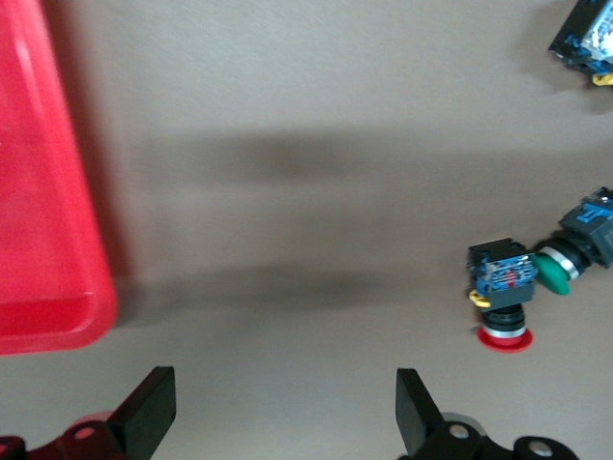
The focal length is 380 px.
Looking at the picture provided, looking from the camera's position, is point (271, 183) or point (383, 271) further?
point (383, 271)

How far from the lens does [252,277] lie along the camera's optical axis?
26.8 centimetres

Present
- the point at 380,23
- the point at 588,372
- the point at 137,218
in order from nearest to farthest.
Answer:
the point at 380,23 < the point at 137,218 < the point at 588,372

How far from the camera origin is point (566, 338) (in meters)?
0.310

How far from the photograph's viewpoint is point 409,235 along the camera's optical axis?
266 mm

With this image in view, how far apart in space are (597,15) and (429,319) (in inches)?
8.50

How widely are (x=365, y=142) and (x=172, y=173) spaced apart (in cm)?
12.5

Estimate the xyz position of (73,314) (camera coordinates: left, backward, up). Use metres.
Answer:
(0.154, -0.248, -0.056)

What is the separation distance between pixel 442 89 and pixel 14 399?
383 millimetres

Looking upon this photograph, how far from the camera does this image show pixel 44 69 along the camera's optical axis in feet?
0.613

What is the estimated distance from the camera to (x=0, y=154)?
22.4 centimetres

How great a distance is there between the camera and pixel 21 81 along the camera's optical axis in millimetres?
212

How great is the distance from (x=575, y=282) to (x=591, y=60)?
0.546 feet

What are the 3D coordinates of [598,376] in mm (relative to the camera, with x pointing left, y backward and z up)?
(-260, -328, -131)

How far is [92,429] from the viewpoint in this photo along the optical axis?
0.342ft

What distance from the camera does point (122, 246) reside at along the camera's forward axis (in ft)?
0.825

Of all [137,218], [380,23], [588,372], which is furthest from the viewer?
[588,372]

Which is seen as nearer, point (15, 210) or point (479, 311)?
point (15, 210)

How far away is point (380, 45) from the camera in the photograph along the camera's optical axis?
221 millimetres

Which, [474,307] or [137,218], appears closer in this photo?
[137,218]

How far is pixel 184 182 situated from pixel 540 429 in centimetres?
38.4

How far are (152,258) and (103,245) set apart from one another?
0.032 m

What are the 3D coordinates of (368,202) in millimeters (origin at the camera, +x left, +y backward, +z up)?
(-42, -255, 19)
